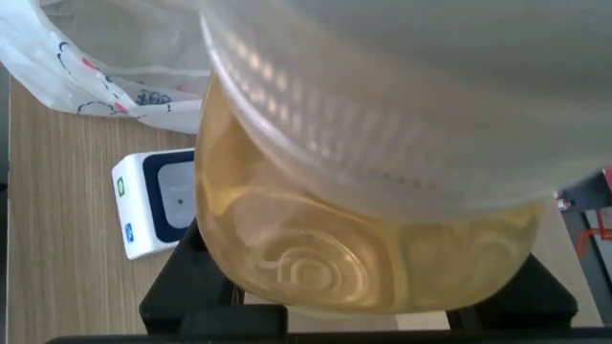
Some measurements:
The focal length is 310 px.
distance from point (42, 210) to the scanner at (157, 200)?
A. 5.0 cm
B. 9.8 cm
B
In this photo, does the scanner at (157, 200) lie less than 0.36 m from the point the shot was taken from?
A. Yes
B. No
A
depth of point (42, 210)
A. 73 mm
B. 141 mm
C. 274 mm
C
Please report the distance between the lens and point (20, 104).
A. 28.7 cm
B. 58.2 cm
A
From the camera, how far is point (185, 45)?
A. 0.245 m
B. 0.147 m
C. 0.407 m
C
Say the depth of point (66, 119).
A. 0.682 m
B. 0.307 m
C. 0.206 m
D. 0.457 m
B
